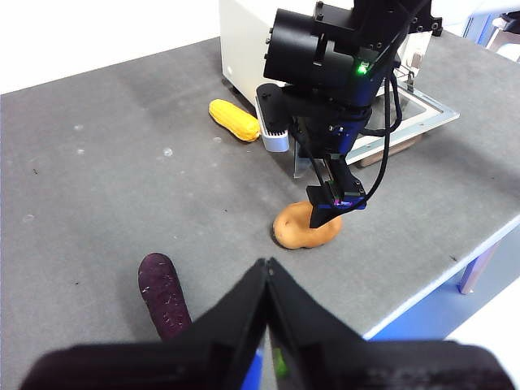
- Robot, how far forward along the gripper's pointing direction is the dark purple vegetable from your fingertips? Reply in plain English.
- 10.1 in along the approach axis.
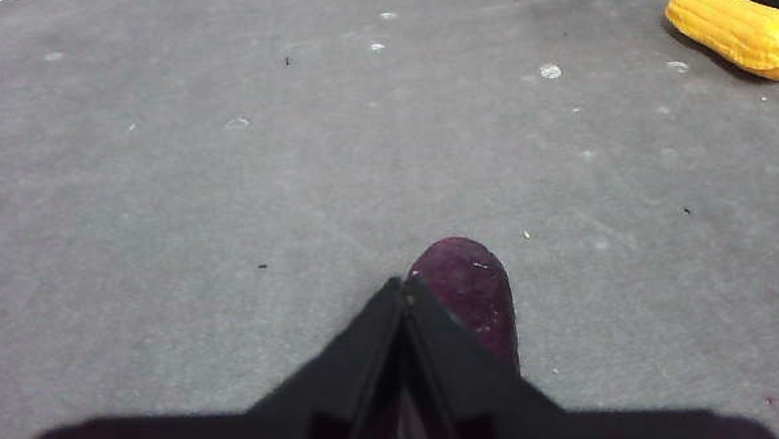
- Robot, how far forward along the gripper's pointing direction is the dark purple vegetable from your fingertips? Reply in plain English.
- 3.8 in along the approach axis.
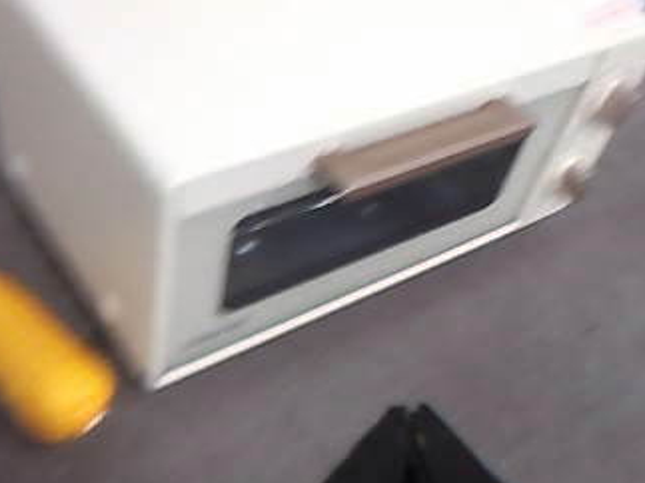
- Robot, how far forward along the gripper's pointing direction is the handle from your fingertips? Reply in plain English.
- 13.3 in along the approach axis.
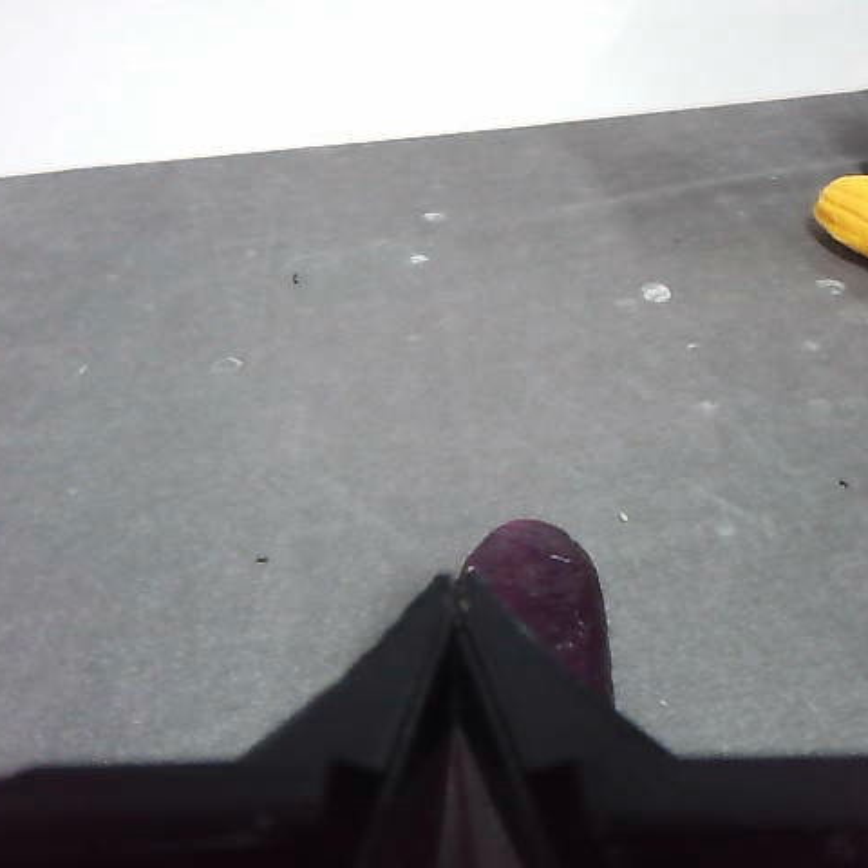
- Robot, how far forward along the gripper's pointing direction is the dark purple vegetable from your fingertips? Reply in plain English.
- 3.9 in along the approach axis.
